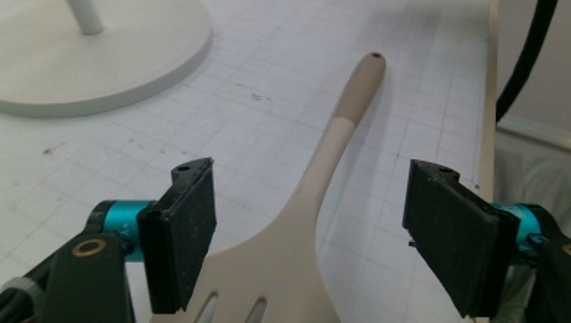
is the point at (390,272) more distant from the lens than the point at (171,140)

No.

What's the camera's distance to the point at (14,145), in centimeters? No need to be exact.

21 centimetres.

Determine whether the point at (390,55) is positioned at a distance of less than 70 centimetres from the camera.

Yes.

Quick one: depth of the point at (253,195), in centimeters? No need to be exact.

19 centimetres.

Checking: how far is the point at (74,31) from my camera right now, in centimeters? No need to be exact.

28 centimetres.

Find the distance between the point at (459,161) and the camera. Use centimeters. No need to be exact.

21 centimetres.

